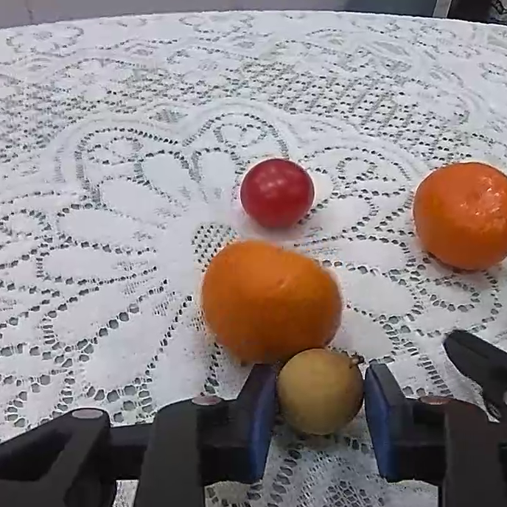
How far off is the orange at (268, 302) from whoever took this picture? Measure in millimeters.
roughly 161 mm

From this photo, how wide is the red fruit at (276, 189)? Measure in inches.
roughly 1.2 in

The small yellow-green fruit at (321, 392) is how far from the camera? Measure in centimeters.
roughly 14.3 cm

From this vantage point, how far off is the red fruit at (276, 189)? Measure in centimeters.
roughly 22.3 cm

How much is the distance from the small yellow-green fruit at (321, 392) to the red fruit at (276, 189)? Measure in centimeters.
roughly 10.3 cm

